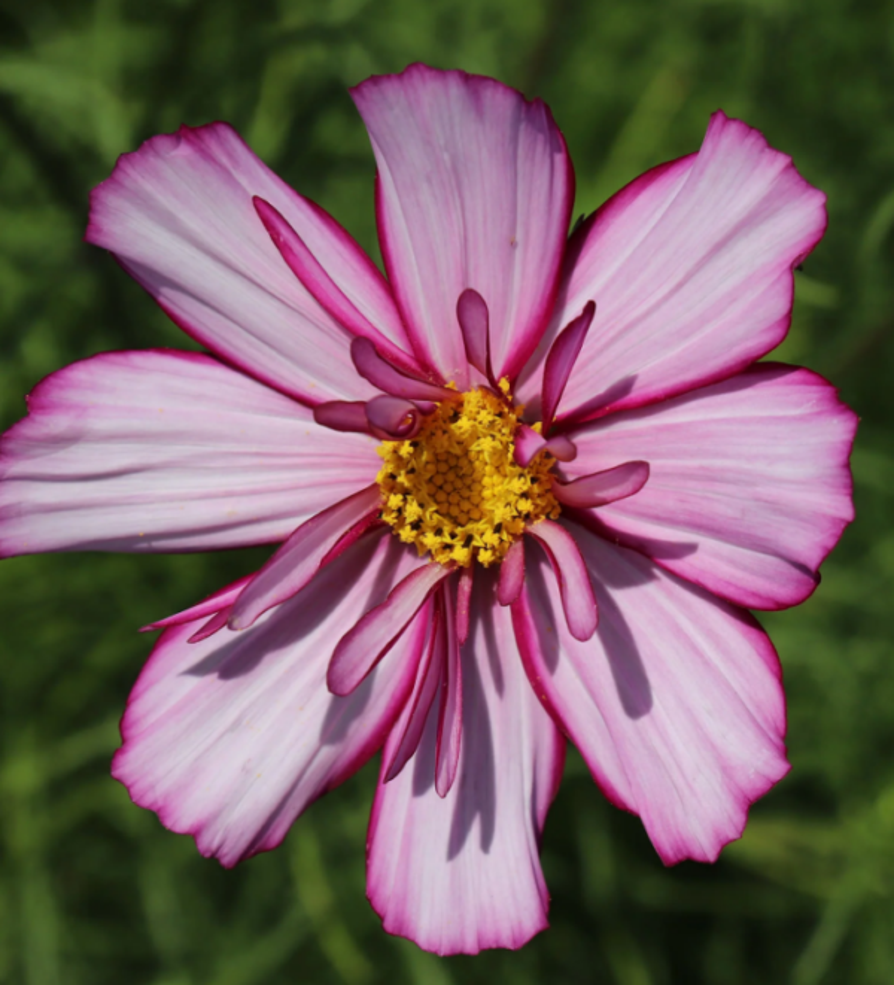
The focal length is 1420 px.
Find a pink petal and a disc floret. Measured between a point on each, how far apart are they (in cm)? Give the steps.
Pink petal: pixel (480, 815), depth ≈ 12.1 cm
Disc floret: pixel (465, 482), depth ≈ 12.1 cm
Offset in the image plane ≈ 2.9 cm
Depth offset = 12.1 - 12.1 = 0.0 cm
Straight-line distance = √(offset in the image plane² + depth offset²) = √(2.9² + 0.0²) = 2.9 cm
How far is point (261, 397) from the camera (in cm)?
12.1
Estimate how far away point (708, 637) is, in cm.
11.5
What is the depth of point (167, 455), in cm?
12.0
